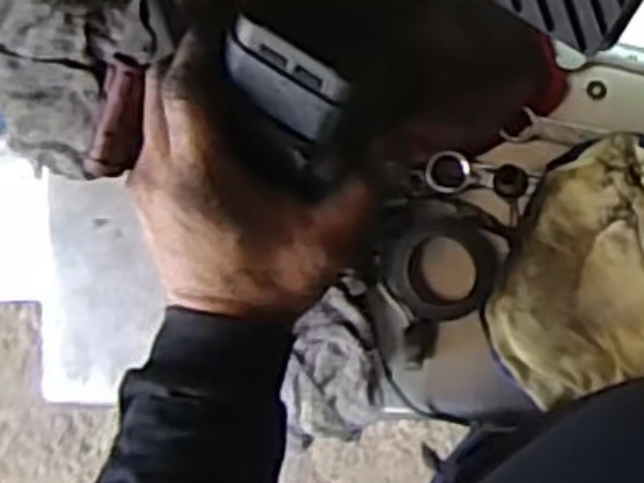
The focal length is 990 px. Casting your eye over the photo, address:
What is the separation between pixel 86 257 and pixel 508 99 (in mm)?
281

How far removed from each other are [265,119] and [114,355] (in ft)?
0.80

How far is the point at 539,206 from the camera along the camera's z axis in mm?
514

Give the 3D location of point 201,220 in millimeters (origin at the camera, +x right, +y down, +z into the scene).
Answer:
(-50, -9, 451)

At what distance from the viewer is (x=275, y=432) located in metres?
0.50

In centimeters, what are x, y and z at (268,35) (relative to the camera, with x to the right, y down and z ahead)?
(-2.1, -8.6, 42.1)

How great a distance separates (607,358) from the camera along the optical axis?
52.0 cm

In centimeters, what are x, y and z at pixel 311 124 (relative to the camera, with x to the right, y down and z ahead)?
(-0.4, -5.1, 43.6)

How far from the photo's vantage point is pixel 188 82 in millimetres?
441

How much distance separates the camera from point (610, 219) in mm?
498

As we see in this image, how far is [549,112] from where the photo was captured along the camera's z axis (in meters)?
0.52

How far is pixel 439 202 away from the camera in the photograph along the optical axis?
1.793ft

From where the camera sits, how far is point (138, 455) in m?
0.47

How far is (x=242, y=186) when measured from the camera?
0.45 meters

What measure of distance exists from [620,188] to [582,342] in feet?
0.29

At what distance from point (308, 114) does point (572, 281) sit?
0.18 metres
